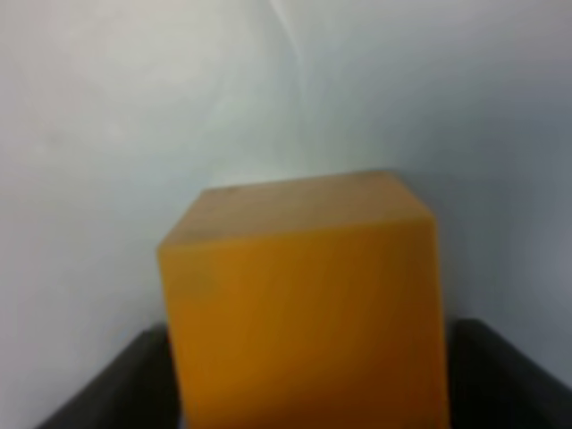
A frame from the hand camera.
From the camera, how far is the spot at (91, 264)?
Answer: Approximately 11.7 centimeters.
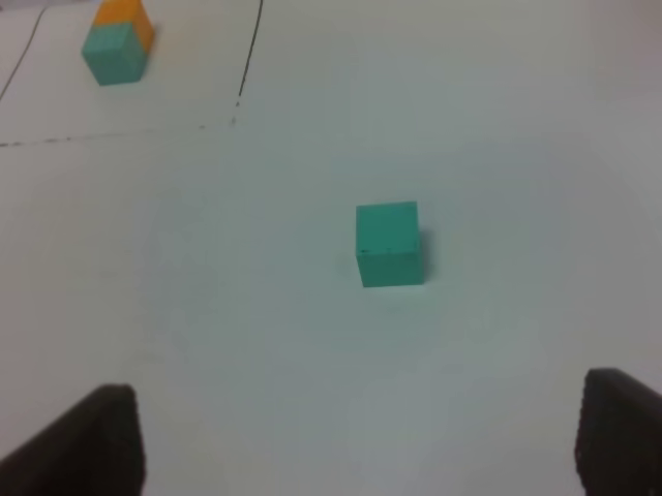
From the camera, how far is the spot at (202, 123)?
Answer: Approximately 55.4 centimeters.
